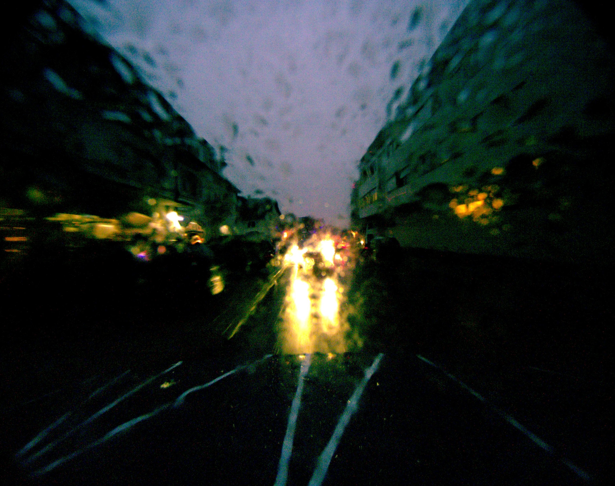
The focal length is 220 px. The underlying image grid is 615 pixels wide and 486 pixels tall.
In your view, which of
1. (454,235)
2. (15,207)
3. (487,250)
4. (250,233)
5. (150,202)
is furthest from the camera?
(250,233)

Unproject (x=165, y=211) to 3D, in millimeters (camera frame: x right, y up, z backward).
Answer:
(-8135, 1907, -12242)

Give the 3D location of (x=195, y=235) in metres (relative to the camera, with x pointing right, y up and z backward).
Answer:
(-9.22, 0.82, -17.60)

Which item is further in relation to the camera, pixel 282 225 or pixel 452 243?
pixel 282 225

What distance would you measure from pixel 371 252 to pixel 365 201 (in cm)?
1334

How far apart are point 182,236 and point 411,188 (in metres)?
15.2

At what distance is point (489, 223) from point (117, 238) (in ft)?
56.3

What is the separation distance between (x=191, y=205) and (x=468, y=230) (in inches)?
655

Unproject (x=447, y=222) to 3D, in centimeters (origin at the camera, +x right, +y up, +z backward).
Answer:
(763, 124, -1187)

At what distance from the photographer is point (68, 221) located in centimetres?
871

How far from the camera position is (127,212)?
9.62 metres

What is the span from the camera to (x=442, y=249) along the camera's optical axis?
1239 centimetres

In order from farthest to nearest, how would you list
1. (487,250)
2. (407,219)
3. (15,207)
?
(407,219) → (487,250) → (15,207)

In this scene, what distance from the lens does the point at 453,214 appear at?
37.4 feet

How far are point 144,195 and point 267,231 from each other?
3079 cm

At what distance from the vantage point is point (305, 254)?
1145cm

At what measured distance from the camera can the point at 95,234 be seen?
8596 mm

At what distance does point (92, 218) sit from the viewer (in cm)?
801

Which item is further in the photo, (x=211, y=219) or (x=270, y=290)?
(x=211, y=219)

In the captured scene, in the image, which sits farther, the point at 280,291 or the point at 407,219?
the point at 407,219

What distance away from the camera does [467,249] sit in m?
10.4

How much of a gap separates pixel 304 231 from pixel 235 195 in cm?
4023

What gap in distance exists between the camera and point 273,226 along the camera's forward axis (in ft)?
140
